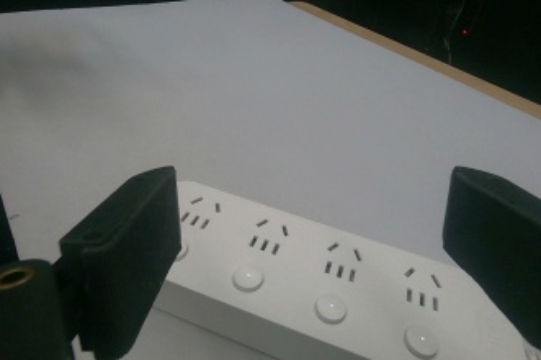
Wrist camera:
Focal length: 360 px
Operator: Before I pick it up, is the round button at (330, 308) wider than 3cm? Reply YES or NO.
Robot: NO.
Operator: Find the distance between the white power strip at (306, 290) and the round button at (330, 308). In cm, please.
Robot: 1.4
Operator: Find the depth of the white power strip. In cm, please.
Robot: 17.4
